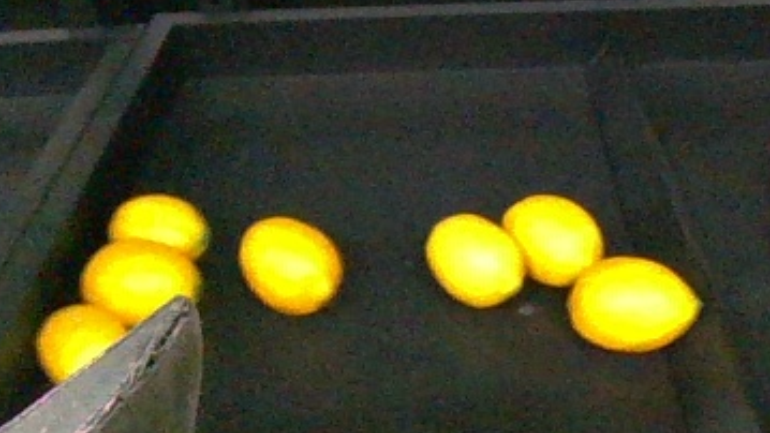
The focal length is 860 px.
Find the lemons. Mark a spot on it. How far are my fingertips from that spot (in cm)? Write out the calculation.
Where the fingertips would meet: pixel (548, 335), depth ≈ 10.0 cm
Lemons: pixel (633, 303), depth ≈ 60.8 cm
Forward = object depth - fingertip depth = 60.8 - 10.0 = 50.8 cm
Right of the fingertips ≈ 10.1 cm
Down from the fingertips ≈ 9.2 cm
Straight-line distance = sqrt(forward^2 + right^2 + down^2) = sqrt(50.8^2 + 10.1^2 + 9.2^2) = 52.6 cm
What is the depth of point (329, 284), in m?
0.669
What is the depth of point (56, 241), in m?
0.658
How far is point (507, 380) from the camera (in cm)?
63.0
